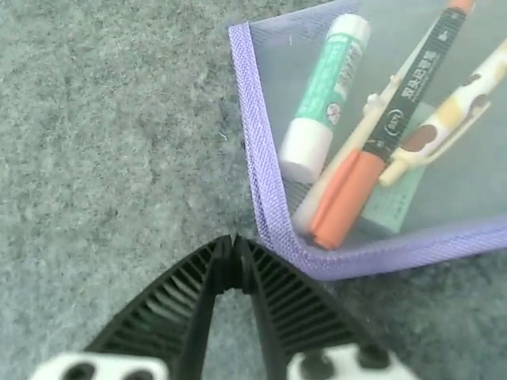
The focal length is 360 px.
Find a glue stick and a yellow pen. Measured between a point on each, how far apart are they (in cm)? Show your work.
Glue stick: at (309, 136), depth ≈ 14.8 cm
Yellow pen: at (463, 107), depth ≈ 15.2 cm
Difference in the image plane ≈ 6.7 cm
Depth difference = 15.2 - 14.8 = 0.4 cm
Distance = √(difference in the image plane² + depth difference²) = √(6.7² + 0.4²) = 6.7 cm
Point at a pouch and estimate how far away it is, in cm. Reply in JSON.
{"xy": [455, 215], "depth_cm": 14.4}
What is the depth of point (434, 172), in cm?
14.8
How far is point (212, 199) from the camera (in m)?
0.152
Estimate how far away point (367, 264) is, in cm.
13.7
